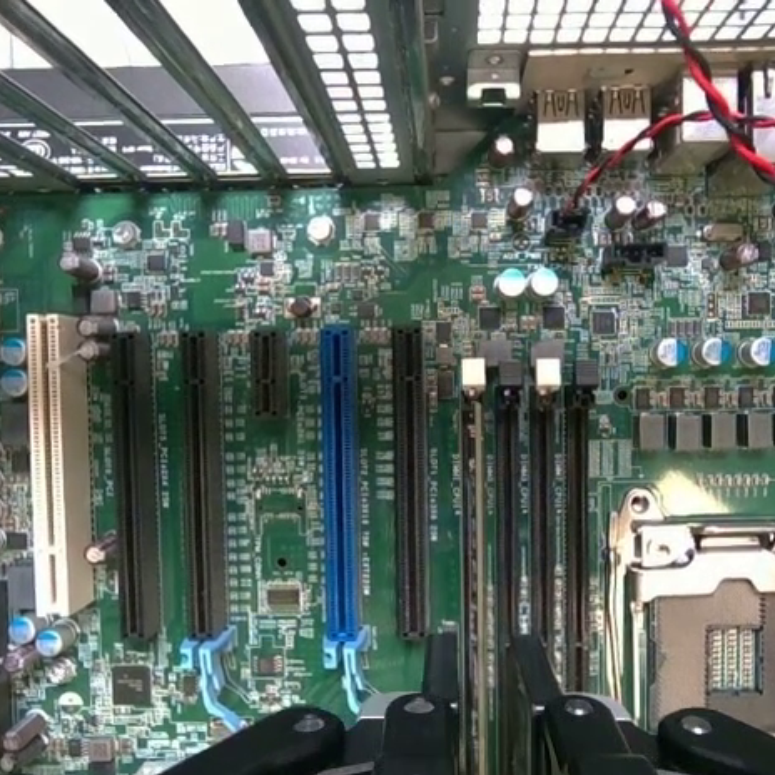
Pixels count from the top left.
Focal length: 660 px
| range to the dark strip at (134,463) | 195mm |
| gripper opening for the dark strip at (134,463) | 12mm |
| the motherboard at (306,430) depth (from camera) | 198mm |
